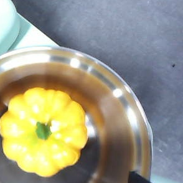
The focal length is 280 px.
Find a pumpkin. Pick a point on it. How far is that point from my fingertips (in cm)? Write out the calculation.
Where the fingertips would meet: at (54, 182), depth ~ 12.3 cm
Pumpkin: at (43, 130), depth ~ 23.3 cm
Ahead = object depth - fingertip depth = 23.3 - 12.3 = 11.0 cm
Right of the fingertips ~ -0.8 cm
Down from the fingertips ~ -1.6 cm
Straight-line distance = sqrt(ahead**2 + right**2 + down**2) = sqrt(11.0**2 + (-0.8)**2 + (-1.6)**2) = 11.1 cm
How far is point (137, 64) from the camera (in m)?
0.35
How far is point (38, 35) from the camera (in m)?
0.29
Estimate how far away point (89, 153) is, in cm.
25.9
